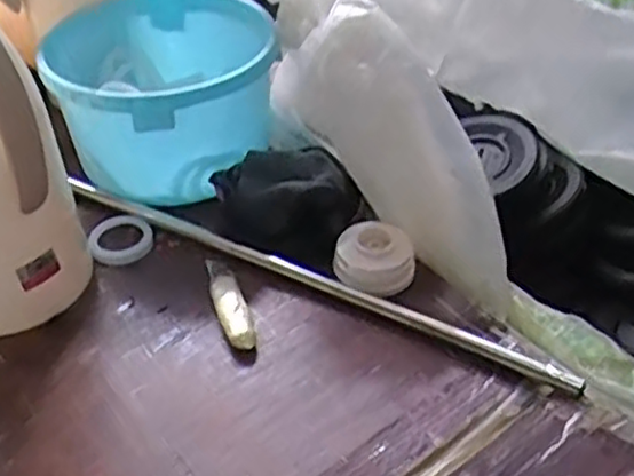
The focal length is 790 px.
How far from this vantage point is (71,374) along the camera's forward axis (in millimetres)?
609

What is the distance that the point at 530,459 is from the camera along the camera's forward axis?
1.802 ft

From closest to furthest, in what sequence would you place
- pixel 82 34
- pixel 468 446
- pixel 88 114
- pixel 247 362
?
pixel 468 446 → pixel 247 362 → pixel 88 114 → pixel 82 34

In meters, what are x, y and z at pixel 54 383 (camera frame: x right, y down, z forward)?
(-0.204, 0.113, 0.603)

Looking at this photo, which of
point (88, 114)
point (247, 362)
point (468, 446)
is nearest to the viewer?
point (468, 446)

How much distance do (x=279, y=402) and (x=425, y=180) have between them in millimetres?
235

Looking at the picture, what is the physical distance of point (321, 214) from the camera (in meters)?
0.74

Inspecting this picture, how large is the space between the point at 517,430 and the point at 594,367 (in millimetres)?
130

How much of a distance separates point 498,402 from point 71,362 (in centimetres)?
33.4

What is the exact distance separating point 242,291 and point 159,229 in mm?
119

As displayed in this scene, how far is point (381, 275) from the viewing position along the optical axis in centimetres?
66.7

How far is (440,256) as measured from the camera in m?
0.70

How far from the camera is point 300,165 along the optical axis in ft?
2.34

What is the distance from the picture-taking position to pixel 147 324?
651 mm

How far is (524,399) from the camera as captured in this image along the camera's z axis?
593 millimetres

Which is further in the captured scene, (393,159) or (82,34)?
(82,34)

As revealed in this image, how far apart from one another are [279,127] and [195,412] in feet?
1.16

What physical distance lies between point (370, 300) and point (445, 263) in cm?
8.7

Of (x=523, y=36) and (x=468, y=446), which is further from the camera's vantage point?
(x=523, y=36)

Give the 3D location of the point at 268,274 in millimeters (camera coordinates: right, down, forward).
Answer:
(-43, 32, 686)

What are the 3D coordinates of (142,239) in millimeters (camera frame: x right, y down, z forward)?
(-162, 2, 727)

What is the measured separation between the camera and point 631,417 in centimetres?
59.5

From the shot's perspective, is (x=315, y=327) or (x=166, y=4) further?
(x=166, y=4)
